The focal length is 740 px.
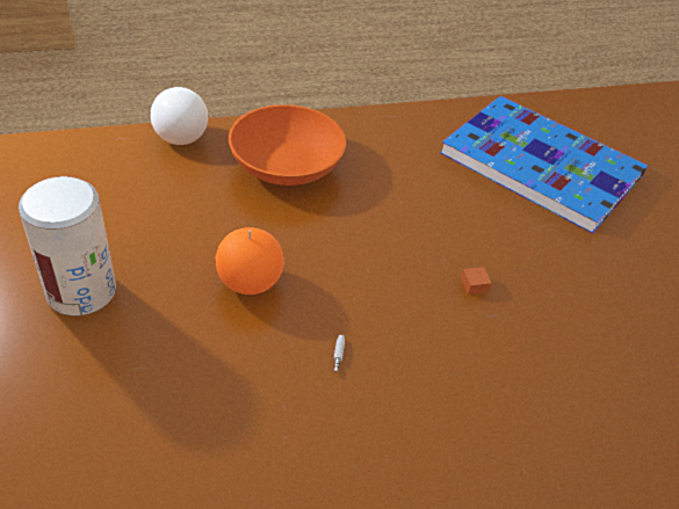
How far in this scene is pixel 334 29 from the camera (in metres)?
2.80

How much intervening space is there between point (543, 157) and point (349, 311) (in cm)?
34.3

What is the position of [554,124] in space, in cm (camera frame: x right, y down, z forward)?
(27.5, -16.6, 95.5)

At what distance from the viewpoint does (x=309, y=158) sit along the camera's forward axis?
0.89 meters

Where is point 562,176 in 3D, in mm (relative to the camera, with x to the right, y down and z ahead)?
(263, -92, 880)

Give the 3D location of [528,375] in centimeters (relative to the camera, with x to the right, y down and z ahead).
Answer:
(17.7, 11.3, 69.4)

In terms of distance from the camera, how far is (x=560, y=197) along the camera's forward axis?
2.799ft

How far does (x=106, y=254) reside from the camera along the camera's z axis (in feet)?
2.21

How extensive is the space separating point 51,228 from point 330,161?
0.35m

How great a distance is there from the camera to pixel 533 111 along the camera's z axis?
38.24 inches

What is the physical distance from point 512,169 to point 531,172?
2.2 cm

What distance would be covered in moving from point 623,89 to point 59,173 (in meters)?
0.77

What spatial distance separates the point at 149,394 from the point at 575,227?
0.50 metres

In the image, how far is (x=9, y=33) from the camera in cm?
245.9

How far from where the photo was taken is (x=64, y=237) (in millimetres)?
620

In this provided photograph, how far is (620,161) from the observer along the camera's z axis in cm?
91.1

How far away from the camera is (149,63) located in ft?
8.32
